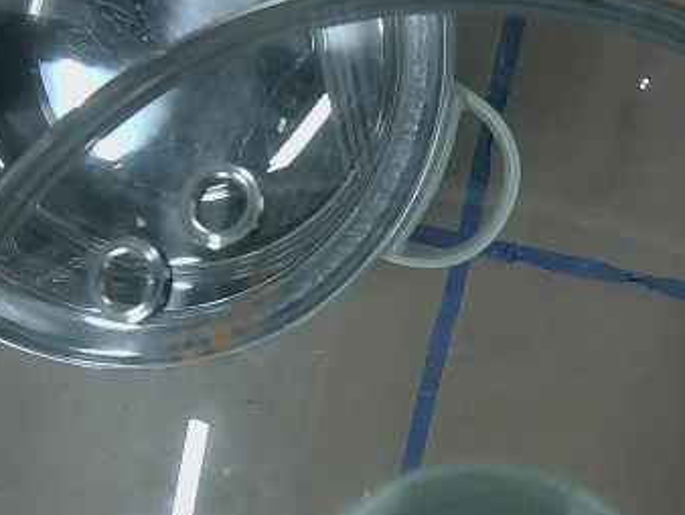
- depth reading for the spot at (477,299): 486 millimetres.
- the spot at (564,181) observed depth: 471 millimetres.
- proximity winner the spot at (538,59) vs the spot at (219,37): The spot at (219,37).
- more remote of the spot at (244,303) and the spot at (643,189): The spot at (643,189).
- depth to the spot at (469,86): 466 millimetres.
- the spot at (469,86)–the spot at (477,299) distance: 109 millimetres.
